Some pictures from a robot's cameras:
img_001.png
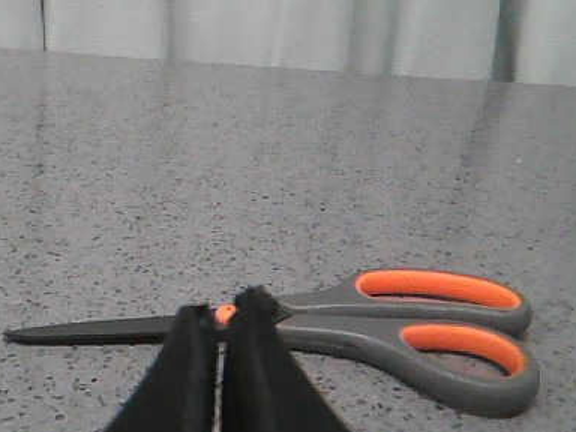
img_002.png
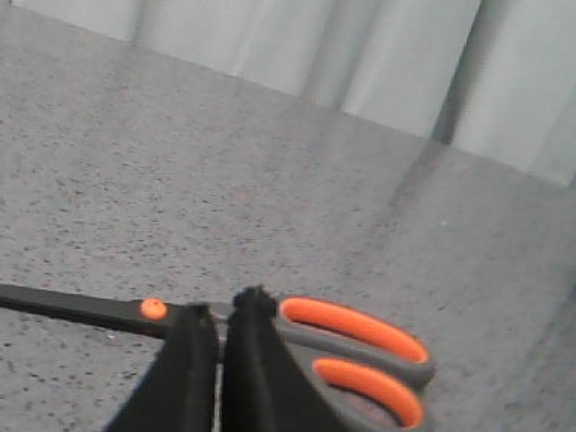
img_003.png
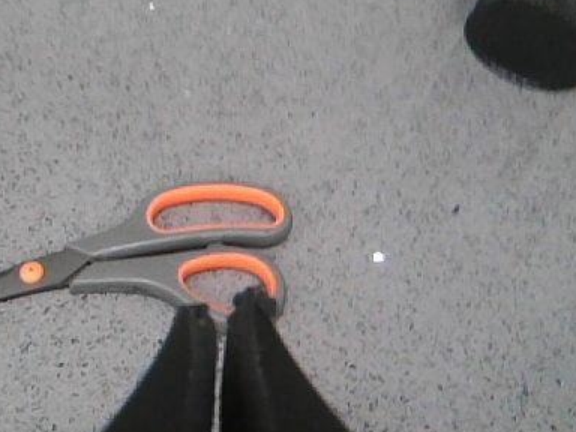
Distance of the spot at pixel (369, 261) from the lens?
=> 0.362m
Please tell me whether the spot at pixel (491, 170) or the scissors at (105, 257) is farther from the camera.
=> the spot at pixel (491, 170)
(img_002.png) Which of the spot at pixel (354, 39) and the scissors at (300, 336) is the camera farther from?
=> the spot at pixel (354, 39)
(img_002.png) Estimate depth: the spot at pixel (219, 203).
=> 0.402m
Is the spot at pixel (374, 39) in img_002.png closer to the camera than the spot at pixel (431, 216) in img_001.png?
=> no
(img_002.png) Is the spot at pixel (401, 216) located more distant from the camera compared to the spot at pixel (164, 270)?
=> yes
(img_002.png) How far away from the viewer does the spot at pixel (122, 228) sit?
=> 0.335m
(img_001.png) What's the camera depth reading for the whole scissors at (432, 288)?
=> 0.322m
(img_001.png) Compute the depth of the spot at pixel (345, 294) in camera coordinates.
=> 0.303m
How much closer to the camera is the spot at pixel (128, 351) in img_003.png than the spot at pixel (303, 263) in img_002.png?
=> 0.066m
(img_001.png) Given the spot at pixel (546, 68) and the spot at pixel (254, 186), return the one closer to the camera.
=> the spot at pixel (254, 186)
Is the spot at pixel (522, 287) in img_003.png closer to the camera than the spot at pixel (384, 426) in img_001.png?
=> no
